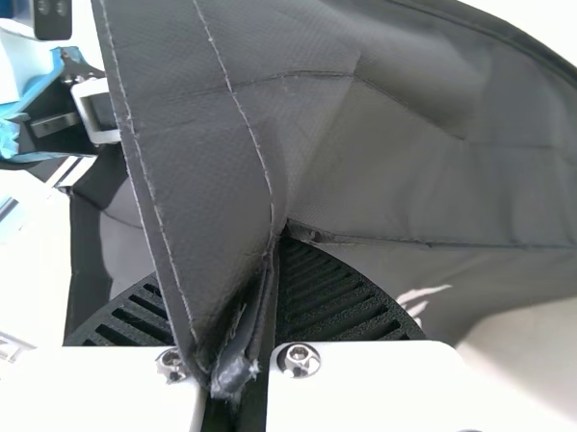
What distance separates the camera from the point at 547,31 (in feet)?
1.141

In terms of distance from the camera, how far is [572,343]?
337mm

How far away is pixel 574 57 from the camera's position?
352 millimetres

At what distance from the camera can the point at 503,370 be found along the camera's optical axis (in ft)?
1.181

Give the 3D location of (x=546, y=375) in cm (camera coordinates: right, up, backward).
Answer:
(23.2, -14.4, -33.6)

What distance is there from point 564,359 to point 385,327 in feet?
1.162

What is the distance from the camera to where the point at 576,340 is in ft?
1.105

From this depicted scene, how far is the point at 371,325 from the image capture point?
0.269ft

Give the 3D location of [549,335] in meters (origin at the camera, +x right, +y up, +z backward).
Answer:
(0.245, -0.112, -0.352)

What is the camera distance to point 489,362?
1.220ft

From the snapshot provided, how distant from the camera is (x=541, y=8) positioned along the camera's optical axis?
335mm

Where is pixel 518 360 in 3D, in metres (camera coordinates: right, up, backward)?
(0.219, -0.138, -0.357)

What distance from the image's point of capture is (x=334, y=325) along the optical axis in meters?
0.081

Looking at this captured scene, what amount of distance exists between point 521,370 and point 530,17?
327mm
